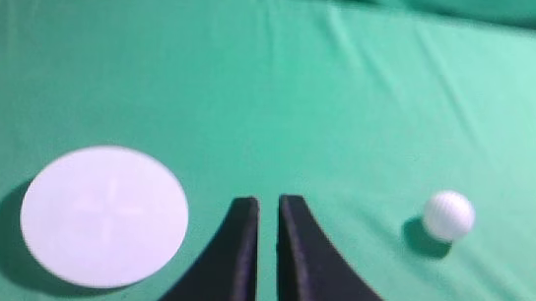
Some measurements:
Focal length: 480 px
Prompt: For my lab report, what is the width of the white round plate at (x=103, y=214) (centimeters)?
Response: Approximately 11.7 cm.

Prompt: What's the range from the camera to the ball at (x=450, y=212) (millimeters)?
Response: The depth is 395 mm.

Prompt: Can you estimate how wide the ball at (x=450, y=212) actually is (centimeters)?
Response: Maybe 4.3 cm.

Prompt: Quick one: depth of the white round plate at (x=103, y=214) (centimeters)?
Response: Approximately 36.3 cm.

